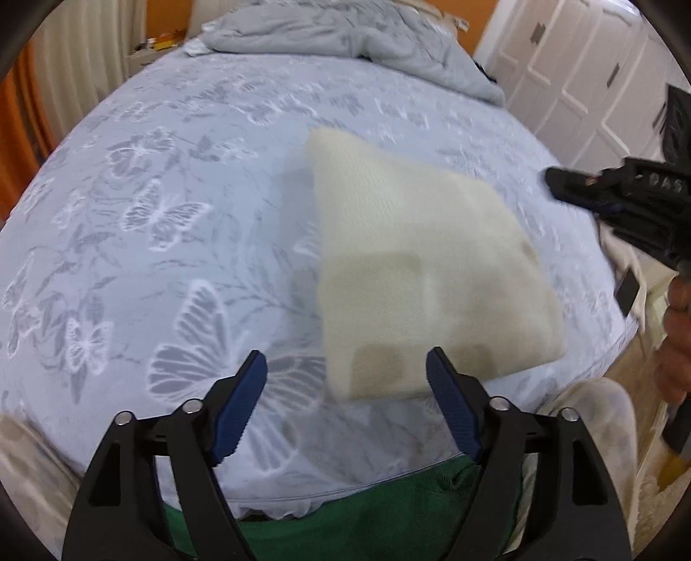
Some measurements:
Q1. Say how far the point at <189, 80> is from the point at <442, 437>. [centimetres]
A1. Estimated: 88.7 cm.

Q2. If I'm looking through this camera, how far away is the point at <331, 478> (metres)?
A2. The camera is 0.165 m from the point at <331, 478>.

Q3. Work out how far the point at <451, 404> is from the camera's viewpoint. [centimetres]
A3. It's 8.4 cm away.

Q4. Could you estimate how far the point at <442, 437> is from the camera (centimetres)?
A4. Approximately 19.7 cm.

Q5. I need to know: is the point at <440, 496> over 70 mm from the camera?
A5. yes

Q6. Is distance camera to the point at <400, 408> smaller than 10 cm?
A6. no

